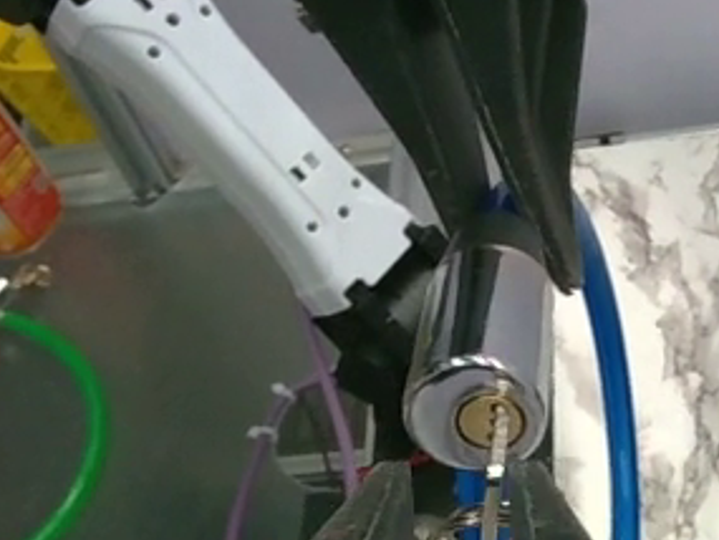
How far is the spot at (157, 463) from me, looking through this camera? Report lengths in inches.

It's 26.4 in away.

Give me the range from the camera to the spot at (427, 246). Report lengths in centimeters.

It's about 52.7 cm away.

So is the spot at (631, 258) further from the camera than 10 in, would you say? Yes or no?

Yes

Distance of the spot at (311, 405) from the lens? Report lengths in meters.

About 0.667 m.

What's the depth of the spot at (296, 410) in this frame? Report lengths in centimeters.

Somewhere near 66.7 cm.

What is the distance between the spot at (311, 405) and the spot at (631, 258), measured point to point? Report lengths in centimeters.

Best guess: 24.2 cm.

